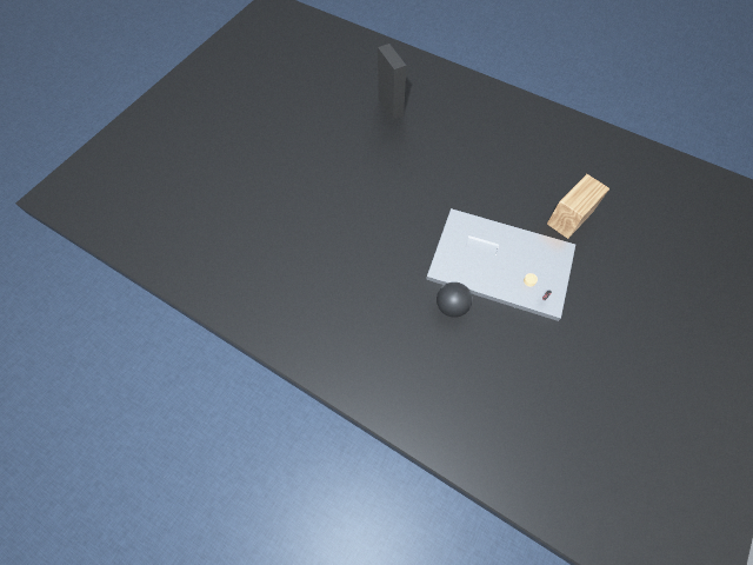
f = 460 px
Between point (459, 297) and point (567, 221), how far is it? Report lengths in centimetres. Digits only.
18.8
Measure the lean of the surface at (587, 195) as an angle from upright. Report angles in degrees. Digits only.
90
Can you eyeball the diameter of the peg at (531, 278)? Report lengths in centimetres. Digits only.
1.5
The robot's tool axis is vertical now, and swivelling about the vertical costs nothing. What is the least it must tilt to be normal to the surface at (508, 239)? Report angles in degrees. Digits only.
0
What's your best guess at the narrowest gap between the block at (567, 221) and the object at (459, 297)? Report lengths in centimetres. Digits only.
16.2
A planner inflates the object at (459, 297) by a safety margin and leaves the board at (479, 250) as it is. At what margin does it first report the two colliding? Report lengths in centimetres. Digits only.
0.7
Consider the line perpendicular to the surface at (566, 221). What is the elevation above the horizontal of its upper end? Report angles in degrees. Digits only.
0
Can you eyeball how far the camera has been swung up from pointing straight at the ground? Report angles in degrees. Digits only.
27
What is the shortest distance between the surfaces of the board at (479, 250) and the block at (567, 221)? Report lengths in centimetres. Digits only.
1.1
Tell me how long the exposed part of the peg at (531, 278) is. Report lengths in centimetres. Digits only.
0.6
